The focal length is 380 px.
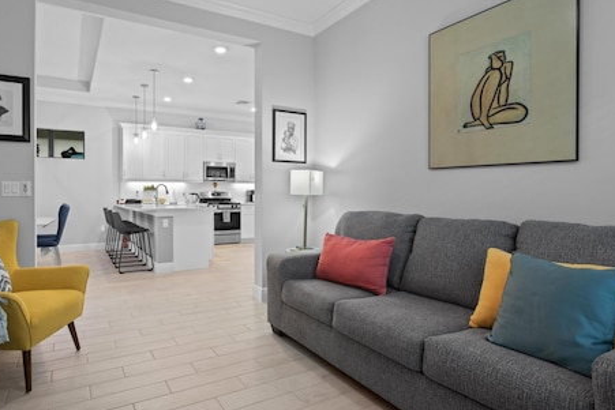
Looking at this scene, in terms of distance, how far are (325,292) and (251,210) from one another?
592cm

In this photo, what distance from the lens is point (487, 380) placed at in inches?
61.5

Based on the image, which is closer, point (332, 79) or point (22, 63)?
point (22, 63)

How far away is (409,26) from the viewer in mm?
3086

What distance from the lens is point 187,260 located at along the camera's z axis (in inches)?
208

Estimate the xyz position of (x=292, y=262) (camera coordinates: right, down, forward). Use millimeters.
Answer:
(-128, 420, 2872)

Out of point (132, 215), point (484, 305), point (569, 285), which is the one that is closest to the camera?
point (569, 285)

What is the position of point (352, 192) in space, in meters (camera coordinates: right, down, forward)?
(0.39, -0.12, 3.64)

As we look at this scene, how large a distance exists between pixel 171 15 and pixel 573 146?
123 inches

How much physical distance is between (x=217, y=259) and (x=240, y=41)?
3.58 m

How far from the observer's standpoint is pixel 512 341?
1.68 metres

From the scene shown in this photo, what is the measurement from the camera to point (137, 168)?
709cm

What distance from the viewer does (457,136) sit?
2767mm

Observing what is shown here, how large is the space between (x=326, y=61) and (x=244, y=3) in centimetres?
99

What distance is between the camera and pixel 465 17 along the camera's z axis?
271 cm

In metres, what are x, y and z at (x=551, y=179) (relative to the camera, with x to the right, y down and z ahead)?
(1.36, -0.15, 2.35)

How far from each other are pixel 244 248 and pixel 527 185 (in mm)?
5589

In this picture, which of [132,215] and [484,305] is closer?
[484,305]

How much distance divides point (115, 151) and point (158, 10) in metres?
4.61

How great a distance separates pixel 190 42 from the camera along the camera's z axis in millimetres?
4392

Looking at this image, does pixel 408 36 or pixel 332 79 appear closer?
pixel 408 36

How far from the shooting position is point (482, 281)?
2.24m

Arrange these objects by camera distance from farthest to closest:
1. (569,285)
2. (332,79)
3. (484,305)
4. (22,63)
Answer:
(332,79) > (22,63) > (484,305) > (569,285)
